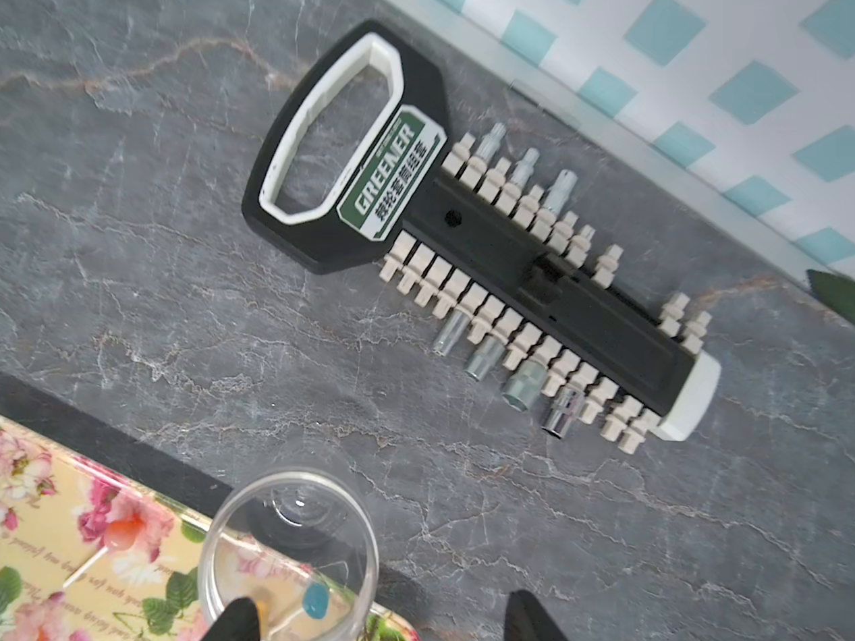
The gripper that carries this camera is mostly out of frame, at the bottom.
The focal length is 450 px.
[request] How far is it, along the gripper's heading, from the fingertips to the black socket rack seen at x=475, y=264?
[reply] 18.6 centimetres.
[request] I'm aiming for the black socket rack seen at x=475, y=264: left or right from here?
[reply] Right.
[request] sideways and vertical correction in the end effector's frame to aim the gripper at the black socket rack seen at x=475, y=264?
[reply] 5.2 centimetres to the right; 2.8 centimetres up.
